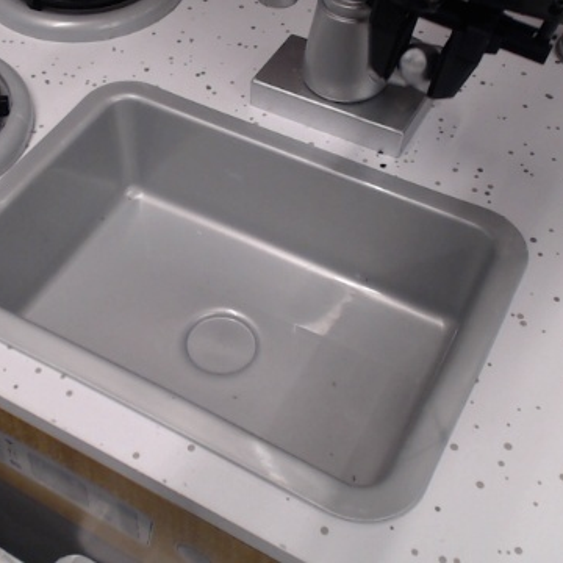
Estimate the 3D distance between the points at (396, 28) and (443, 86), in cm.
3.7
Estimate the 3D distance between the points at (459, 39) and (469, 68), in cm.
1.6
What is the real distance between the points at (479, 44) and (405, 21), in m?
0.039
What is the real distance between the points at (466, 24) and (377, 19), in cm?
4.0
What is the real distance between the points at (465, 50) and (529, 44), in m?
0.027
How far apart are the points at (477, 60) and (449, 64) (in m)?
0.014
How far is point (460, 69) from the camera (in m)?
0.427
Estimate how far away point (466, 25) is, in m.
0.413
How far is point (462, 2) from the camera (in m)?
0.421
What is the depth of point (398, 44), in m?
0.445
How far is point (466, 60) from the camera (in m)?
0.421
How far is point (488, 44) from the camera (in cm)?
41.1
